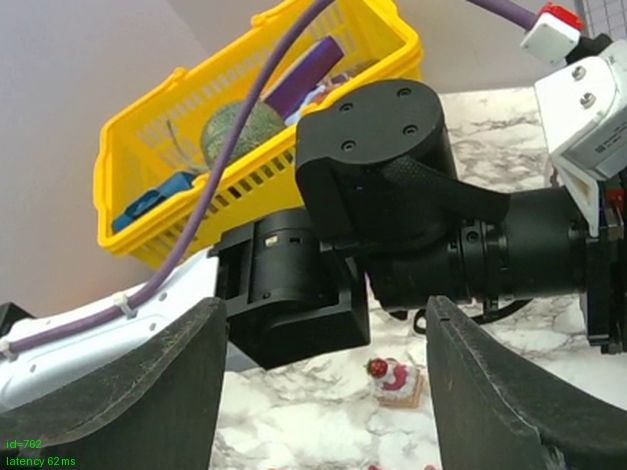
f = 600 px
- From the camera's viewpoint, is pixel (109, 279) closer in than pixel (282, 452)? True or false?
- false
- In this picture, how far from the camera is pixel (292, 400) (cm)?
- Estimated at 75.3 cm.
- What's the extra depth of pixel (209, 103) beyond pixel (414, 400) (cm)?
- by 30.1 cm
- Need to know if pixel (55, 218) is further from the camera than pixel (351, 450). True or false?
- true
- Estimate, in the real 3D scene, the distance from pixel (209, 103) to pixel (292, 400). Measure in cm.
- About 48.3 cm apart.
